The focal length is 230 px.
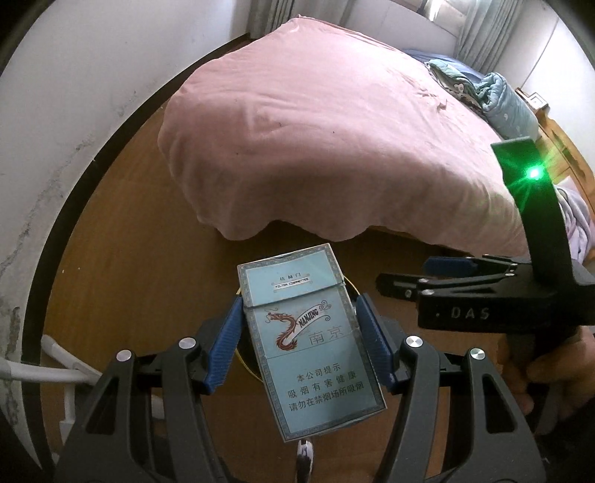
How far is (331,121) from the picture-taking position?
0.35 m

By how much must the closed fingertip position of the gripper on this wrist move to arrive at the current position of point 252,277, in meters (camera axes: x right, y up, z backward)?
(-0.027, 0.013, -0.001)

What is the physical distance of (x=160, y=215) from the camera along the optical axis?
63.3cm

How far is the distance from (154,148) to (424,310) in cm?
102.3

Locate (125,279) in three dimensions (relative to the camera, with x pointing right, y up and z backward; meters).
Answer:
(-0.501, -0.111, -0.516)

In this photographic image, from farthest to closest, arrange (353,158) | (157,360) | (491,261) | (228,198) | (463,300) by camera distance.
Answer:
(228,198)
(353,158)
(491,261)
(463,300)
(157,360)

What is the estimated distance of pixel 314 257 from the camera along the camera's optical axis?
0.14 metres

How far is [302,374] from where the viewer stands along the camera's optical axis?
0.322 ft

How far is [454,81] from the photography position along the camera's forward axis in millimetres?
1082

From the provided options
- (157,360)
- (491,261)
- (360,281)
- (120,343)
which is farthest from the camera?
(360,281)

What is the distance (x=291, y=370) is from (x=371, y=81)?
2.627 ft

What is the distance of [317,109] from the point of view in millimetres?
368

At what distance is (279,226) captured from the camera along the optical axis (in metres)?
0.71

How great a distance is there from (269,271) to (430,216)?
432 millimetres

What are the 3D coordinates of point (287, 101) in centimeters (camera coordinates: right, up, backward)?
(-2.0, 25.4, -35.9)

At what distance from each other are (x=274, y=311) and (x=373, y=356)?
5.8cm

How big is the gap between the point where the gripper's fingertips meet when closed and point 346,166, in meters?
0.26

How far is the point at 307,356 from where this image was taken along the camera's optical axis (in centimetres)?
10.1

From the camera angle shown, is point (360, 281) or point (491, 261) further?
point (360, 281)

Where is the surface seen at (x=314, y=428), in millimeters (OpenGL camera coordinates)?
(8, -94, -86)

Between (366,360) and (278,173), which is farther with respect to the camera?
(278,173)

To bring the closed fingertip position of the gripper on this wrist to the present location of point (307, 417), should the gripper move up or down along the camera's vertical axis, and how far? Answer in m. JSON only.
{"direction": "down", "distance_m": 0.054}

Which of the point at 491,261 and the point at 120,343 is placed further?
the point at 120,343

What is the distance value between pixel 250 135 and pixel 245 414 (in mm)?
610

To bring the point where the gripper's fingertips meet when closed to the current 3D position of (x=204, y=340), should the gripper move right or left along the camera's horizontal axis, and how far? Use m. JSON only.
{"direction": "left", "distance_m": 0.036}

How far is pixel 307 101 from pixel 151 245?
22.53 inches

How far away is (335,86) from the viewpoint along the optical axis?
46.6 centimetres
